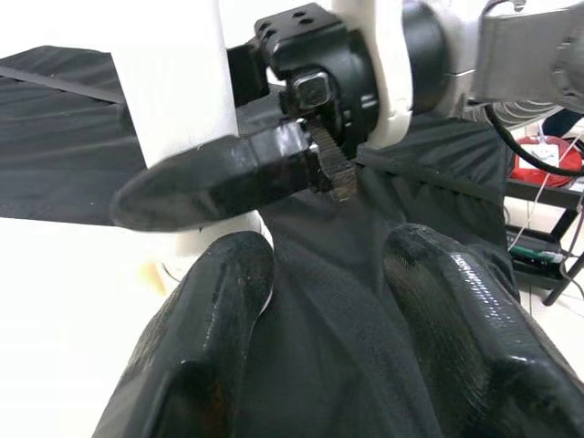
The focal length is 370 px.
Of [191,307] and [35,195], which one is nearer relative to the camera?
[191,307]

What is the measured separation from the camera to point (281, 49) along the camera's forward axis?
0.118 meters

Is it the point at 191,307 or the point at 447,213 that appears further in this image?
the point at 447,213

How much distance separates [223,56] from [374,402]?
0.479ft

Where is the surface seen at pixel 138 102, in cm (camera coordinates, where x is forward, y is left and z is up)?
(11.5, 4.9, 3.7)

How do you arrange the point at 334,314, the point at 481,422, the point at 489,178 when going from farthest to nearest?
the point at 489,178, the point at 334,314, the point at 481,422

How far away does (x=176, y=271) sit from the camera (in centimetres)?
17.1

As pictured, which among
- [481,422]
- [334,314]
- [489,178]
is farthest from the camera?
[489,178]

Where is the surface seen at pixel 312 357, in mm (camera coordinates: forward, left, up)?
(172, -8, -63)

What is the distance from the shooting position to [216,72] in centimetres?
11.5

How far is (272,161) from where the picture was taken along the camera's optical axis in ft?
0.372

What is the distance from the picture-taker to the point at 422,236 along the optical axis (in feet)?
0.272

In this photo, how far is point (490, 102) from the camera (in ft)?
0.498

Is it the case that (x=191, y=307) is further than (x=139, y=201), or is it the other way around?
(x=139, y=201)

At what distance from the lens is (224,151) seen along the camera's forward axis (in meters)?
0.112

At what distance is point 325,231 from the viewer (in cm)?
23.3

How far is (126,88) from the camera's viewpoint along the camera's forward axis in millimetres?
117

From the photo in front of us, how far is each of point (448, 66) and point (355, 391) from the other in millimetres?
138

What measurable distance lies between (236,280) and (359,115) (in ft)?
0.261

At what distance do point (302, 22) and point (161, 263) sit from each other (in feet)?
0.401

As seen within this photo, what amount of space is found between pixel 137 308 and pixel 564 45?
20.7cm

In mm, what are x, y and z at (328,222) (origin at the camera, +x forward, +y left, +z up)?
(239, -21, -2)

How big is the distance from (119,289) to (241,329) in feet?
0.469
